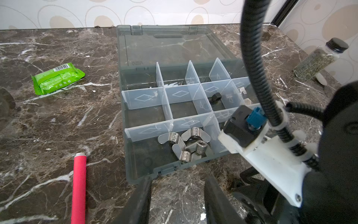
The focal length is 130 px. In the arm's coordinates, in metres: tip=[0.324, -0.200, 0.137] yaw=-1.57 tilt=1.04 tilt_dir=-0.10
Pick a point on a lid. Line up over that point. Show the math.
Lid: at (174, 44)
Spot straight below the gripper: (163, 190)
Offset right in the image ≈ 0.015 m
Offset up in the image ≈ 0.363 m
Image right, in the arm's axes = (cos(yaw), sin(yaw)) = (cos(-1.57), sin(-1.57)) = (0.001, -1.000)
Image up, in the arm's axes = (-sin(yaw), cos(yaw)) = (1.000, 0.001)
Move = offset right × image right + offset up × image up = 0.015 × (0.001, -1.000) + 0.363 × (1.000, 0.001) = (0.363, -0.015) m
Target = tip + move = (0.324, -0.200) + (0.363, -0.015) = (0.687, -0.215) m
Distance to move = √(0.363² + (-0.015)²) = 0.363 m
Lined up to begin with (within 0.02 m)? 0.363 ≥ 0.02, so no
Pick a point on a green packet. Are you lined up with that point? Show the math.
Green packet: at (58, 78)
Spot straight below the gripper: (163, 190)
Offset right in the image ≈ -0.219 m
Offset up in the image ≈ 0.180 m
Image right, in the arm's axes = (cos(yaw), sin(yaw)) = (cos(-1.57), sin(-1.57)) = (0.001, -1.000)
Image up, in the arm's axes = (-sin(yaw), cos(yaw)) = (1.000, 0.001)
Move = offset right × image right + offset up × image up = -0.219 × (0.001, -1.000) + 0.180 × (1.000, 0.001) = (0.180, 0.219) m
Target = tip + move = (0.324, -0.200) + (0.180, 0.219) = (0.504, 0.019) m
Distance to move = √(0.180² + 0.219²) = 0.283 m
Lined up (within 0.02 m)? 0.283 ≥ 0.02, so no
